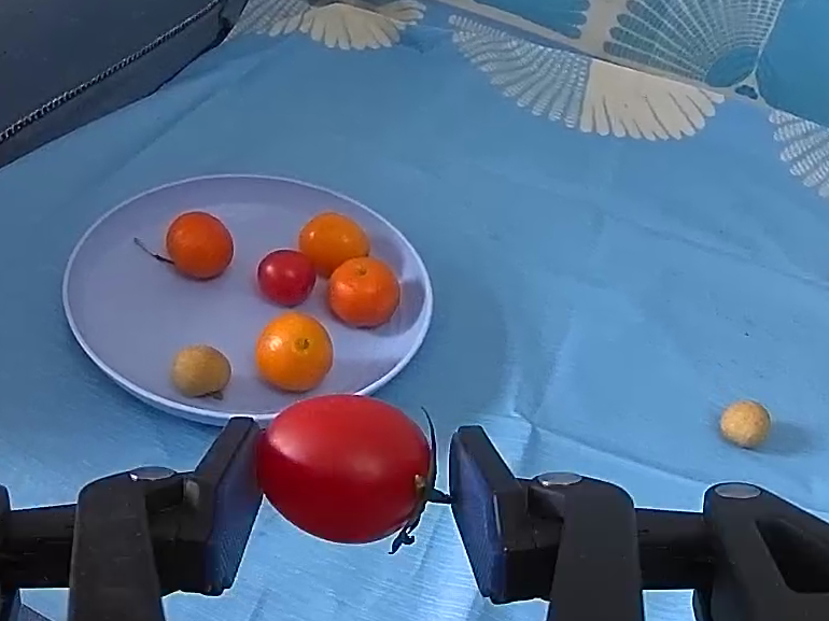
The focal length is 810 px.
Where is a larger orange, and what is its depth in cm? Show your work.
Pixel: (292, 354)
Edges: (274, 385), (314, 319)
Size in the image = sqrt((314 - 274)**2 + (385 - 319)**2) = 77 px
Real size ~ 3.6 cm
Distance = focal length * real size / size in the image = 810 * 3.6 / 77 = 37.9 cm
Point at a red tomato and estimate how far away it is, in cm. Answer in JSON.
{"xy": [346, 465], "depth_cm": 12.3}
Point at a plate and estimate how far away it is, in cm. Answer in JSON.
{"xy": [130, 305], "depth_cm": 41.5}
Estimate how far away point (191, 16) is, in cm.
66.3
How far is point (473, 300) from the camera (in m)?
0.46
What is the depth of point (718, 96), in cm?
65.5
